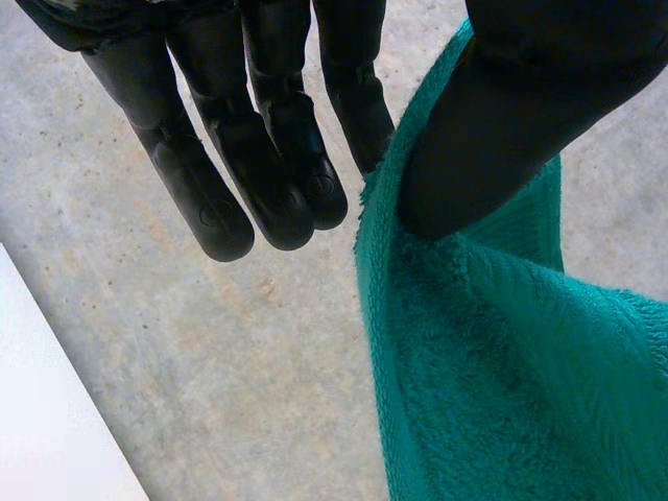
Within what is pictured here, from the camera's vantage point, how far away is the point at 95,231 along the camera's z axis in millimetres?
679

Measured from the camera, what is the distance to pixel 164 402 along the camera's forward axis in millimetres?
642

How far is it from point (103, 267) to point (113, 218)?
3.28 inches

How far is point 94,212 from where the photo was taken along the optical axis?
68.3 centimetres

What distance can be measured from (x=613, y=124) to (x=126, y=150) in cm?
86.9

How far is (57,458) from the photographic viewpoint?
1.984 feet

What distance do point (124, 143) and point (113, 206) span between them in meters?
0.111

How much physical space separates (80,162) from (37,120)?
108 millimetres

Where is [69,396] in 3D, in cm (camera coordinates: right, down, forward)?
(-40.8, 21.9, 62.4)

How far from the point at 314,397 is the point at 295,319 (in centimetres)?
12.6

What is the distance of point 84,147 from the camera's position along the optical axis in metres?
0.696

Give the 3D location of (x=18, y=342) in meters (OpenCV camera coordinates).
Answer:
(-0.491, 0.138, 0.629)

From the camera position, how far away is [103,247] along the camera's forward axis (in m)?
0.675

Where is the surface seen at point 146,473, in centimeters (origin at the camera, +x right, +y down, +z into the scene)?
(-29.0, 33.8, 62.5)

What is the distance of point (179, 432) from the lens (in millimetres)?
635

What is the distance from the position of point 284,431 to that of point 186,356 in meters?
0.196

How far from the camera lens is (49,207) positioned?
682 millimetres

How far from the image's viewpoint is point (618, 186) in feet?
2.380
